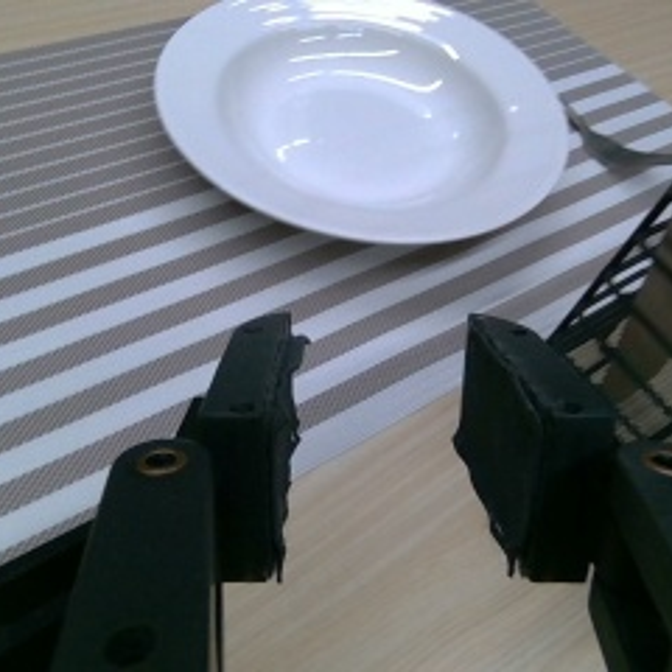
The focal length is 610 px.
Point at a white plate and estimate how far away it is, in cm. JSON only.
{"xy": [362, 113], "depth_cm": 34.3}
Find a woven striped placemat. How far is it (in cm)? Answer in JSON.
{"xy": [85, 267], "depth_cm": 27.0}
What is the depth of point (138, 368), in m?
0.246
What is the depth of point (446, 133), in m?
0.342
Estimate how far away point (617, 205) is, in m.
0.340
